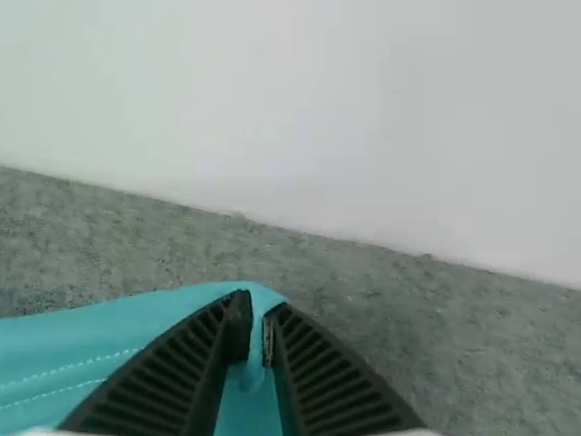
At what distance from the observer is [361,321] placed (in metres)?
0.29

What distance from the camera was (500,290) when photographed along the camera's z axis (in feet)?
1.05

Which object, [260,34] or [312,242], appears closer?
[260,34]

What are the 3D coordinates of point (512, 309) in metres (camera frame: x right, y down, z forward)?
(0.149, 0.061, 0.314)

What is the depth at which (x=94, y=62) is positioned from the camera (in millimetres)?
249

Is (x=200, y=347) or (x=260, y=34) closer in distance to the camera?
(x=200, y=347)

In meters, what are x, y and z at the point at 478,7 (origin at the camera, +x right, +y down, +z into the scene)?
(0.084, -0.094, 0.208)

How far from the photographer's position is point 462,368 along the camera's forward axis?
0.927 ft

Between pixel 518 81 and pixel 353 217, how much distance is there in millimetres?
134

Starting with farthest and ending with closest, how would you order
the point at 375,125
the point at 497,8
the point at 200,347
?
1. the point at 375,125
2. the point at 497,8
3. the point at 200,347

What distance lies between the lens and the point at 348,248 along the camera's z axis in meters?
0.32

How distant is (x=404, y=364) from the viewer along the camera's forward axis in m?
0.28

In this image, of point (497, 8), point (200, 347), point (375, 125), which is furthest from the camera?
point (375, 125)

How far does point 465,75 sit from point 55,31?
0.21 metres

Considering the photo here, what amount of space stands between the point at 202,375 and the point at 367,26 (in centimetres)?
18.3

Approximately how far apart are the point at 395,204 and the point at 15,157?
0.26m

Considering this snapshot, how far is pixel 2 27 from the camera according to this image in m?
0.24

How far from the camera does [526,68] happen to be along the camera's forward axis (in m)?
0.23

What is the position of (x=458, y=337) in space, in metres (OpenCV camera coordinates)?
(0.106, 0.075, 0.294)

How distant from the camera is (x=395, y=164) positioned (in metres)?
0.29

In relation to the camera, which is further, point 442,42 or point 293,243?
point 293,243

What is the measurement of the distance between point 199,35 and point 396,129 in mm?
121

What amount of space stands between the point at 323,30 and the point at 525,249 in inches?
8.67
